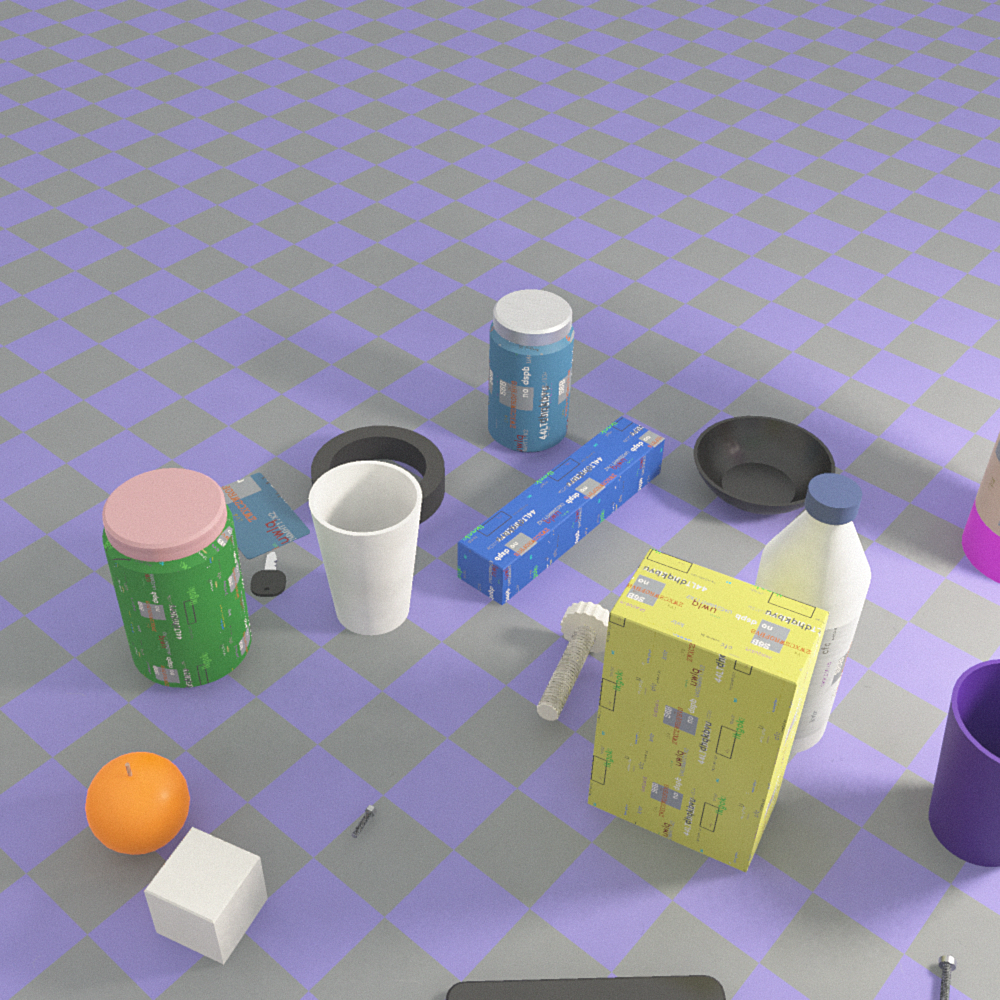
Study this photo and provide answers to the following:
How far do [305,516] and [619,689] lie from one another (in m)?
0.363

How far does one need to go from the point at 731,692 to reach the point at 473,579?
296mm

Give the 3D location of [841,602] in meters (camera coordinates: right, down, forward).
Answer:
(0.198, 0.059, 0.739)

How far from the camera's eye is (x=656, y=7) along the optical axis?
1796 millimetres

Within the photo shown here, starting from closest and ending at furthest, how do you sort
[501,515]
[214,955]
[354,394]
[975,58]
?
[214,955], [501,515], [354,394], [975,58]

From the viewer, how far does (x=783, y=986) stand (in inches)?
28.00

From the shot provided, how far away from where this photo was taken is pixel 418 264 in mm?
1271

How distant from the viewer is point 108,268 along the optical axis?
1.253 m

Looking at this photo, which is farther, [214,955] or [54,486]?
[54,486]

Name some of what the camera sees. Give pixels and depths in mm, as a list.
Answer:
- card [261, 516]: 989 mm
- jar [177, 576]: 786 mm

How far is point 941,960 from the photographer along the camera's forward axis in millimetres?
717

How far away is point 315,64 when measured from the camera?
1626mm

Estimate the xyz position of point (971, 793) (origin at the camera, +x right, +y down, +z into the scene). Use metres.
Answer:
(0.270, 0.168, 0.730)

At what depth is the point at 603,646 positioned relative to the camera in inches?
34.74

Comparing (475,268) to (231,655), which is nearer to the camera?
(231,655)

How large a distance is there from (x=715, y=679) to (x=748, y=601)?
48 mm

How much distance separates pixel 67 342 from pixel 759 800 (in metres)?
0.763

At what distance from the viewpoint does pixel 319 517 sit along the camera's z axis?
833 millimetres
